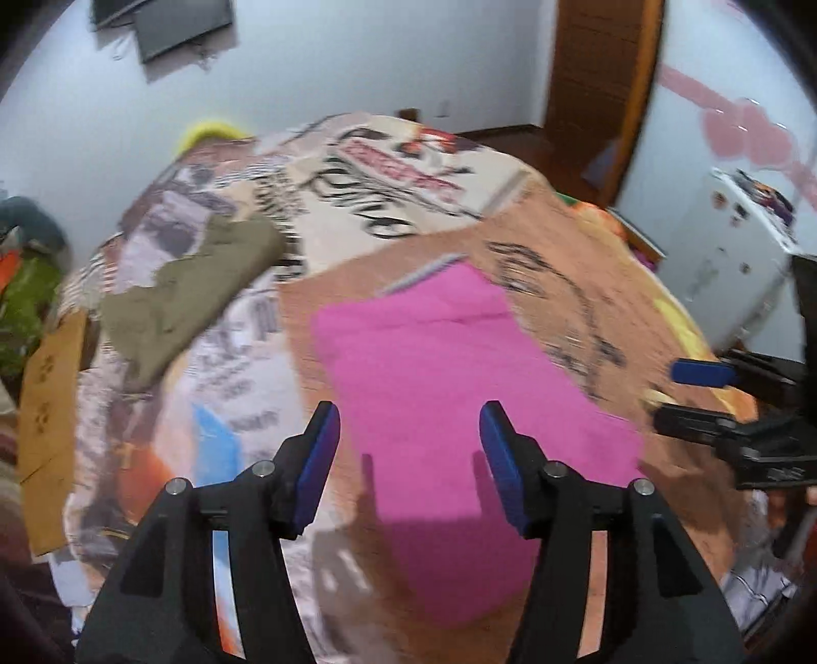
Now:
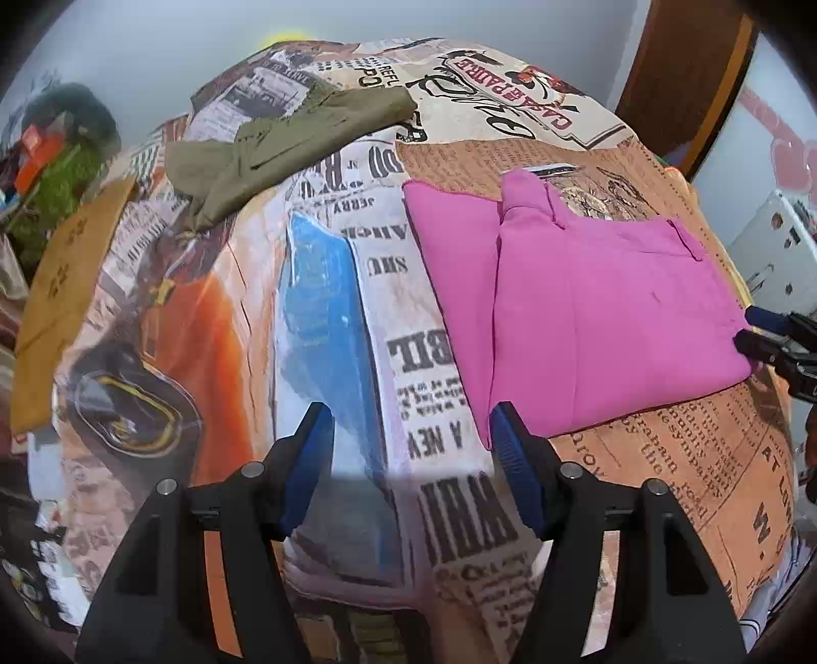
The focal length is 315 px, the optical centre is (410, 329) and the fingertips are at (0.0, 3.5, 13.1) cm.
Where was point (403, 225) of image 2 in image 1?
[273, 408]
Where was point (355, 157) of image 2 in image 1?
[240, 318]
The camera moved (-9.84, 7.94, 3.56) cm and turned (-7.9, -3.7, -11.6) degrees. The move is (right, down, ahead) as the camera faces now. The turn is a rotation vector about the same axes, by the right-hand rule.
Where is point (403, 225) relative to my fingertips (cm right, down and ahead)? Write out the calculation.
Same point in image 1: (273, 408)
Lens distortion: too large to triangulate
Depth by eye: about 20.8 cm
Right of the camera: about -0.4 cm
Down from the camera: about -7.1 cm
From the fingertips = (right, down, depth) - fingertips = (-0.4, -7.1, 20.8) - (0.0, 3.5, 13.1) = (-0.4, -10.6, 7.7) cm
Would closing now pinch that exact spot? no
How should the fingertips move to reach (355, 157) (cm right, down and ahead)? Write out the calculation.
Same point in image 1: (240, 318)
Lens distortion: too large to triangulate
Depth by eye: about 27.4 cm
Right of the camera: about -5.4 cm
Down from the camera: about -16.9 cm
From the fingertips = (right, down, depth) - fingertips = (-5.4, -16.9, 27.4) - (0.0, 3.5, 13.1) = (-5.4, -20.4, 14.3) cm
Would closing now pinch that exact spot? no
